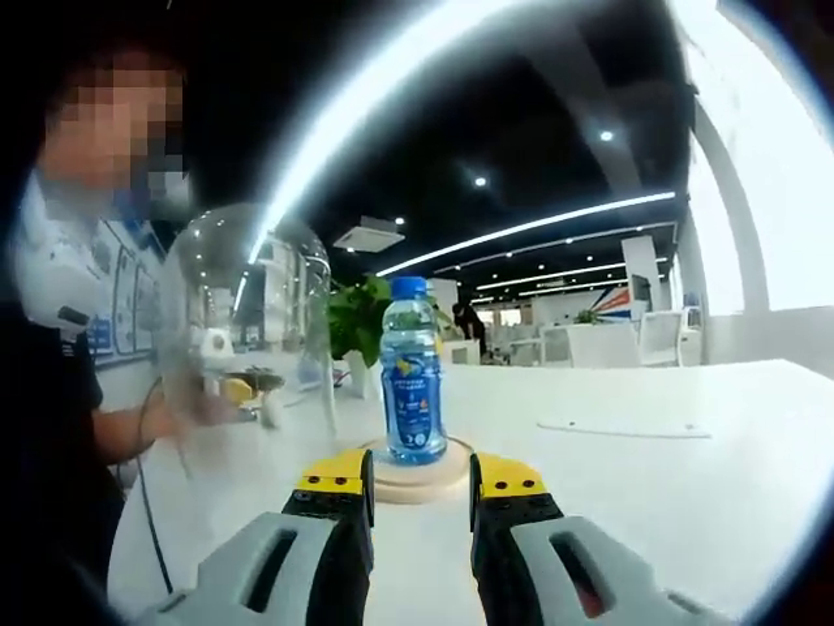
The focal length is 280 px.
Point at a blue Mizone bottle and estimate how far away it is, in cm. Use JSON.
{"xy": [412, 373], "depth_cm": 27.5}
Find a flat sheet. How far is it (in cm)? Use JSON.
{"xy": [626, 428], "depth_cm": 31.0}
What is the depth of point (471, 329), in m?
5.191
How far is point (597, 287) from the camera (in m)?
5.014
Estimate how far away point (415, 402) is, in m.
0.277
